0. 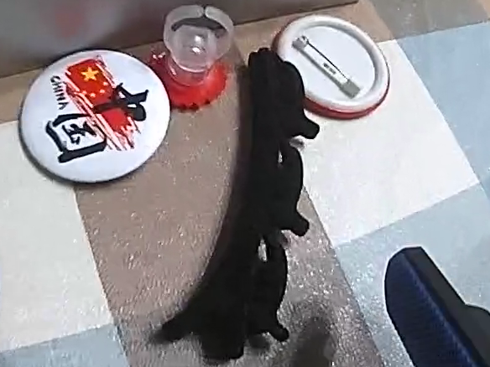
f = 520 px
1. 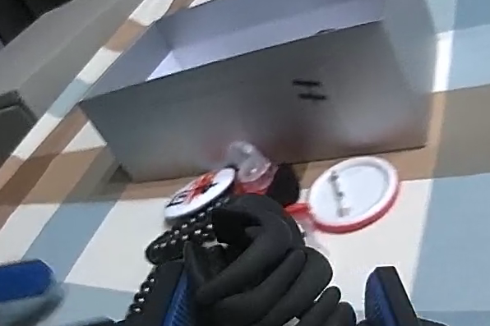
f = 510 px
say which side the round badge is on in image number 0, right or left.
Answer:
left
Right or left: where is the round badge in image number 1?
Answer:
right
